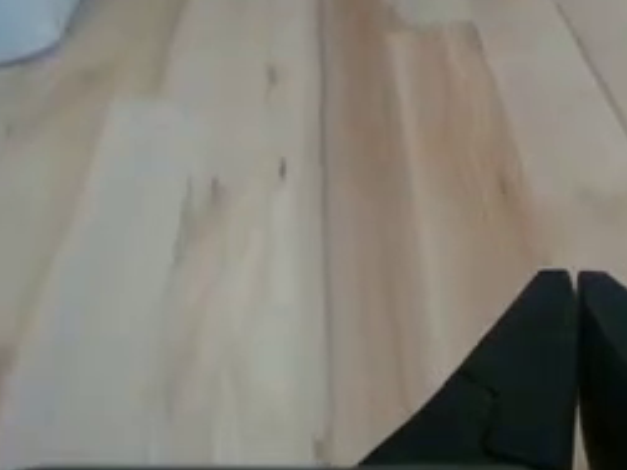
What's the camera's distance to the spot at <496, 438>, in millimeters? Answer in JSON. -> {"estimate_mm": 62}
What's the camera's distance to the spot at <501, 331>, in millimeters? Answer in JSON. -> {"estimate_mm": 84}
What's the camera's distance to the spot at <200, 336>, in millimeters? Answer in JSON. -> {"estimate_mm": 276}
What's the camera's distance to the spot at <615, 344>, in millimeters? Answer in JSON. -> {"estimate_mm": 79}
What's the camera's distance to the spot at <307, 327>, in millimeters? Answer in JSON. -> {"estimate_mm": 267}
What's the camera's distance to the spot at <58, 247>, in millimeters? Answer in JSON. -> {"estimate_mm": 329}
